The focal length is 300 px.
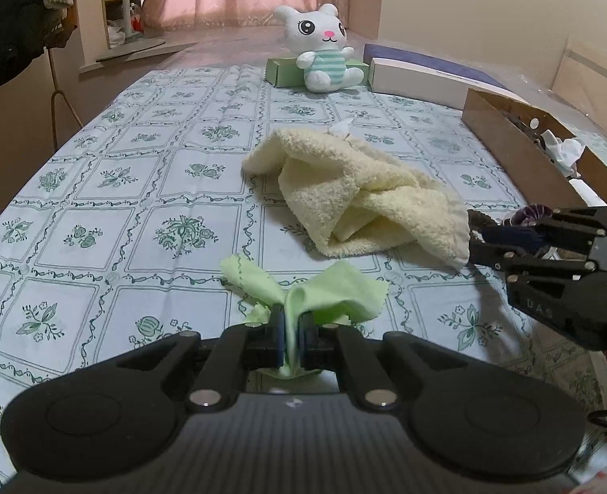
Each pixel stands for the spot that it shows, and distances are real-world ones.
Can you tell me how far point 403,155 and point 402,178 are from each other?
138mm

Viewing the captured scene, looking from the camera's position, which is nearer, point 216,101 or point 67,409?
point 67,409

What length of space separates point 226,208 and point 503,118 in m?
0.384

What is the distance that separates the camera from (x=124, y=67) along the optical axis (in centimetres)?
105.5

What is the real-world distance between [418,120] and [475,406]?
1.510 feet

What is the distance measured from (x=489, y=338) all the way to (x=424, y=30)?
145.9 centimetres

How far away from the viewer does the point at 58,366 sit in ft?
0.427

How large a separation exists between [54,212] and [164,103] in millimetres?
281

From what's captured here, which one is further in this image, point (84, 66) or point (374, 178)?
point (84, 66)

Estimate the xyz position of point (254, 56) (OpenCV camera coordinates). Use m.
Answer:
(-0.128, -0.506, 0.675)

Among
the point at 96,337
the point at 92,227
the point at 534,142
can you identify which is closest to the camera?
the point at 96,337

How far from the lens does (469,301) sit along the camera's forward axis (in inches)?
7.58

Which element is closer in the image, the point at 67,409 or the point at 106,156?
the point at 67,409

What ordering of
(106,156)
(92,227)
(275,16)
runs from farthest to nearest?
(275,16) > (106,156) > (92,227)

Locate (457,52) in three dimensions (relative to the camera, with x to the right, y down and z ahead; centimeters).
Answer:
(78.1, -95.8, 111.5)

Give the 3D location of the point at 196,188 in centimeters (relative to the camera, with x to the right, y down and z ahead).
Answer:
(-9.8, -5.4, 25.8)

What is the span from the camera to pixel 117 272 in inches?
7.36

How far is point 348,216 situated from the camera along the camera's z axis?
20.5 cm

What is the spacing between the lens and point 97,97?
44.29 inches

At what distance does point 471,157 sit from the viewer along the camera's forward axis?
0.349 meters

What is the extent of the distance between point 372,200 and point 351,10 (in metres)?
1.932

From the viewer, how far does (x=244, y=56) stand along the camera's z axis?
0.677 metres

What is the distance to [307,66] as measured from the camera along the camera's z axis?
432mm
